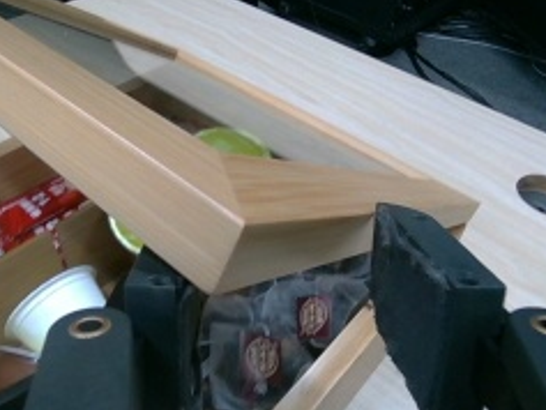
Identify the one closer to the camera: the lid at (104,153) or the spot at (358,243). lid at (104,153)
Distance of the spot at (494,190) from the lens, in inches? 15.8
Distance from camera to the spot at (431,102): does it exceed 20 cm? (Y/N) Y
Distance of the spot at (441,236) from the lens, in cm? 8.6
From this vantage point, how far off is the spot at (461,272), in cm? 7.4
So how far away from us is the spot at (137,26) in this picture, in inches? 21.8
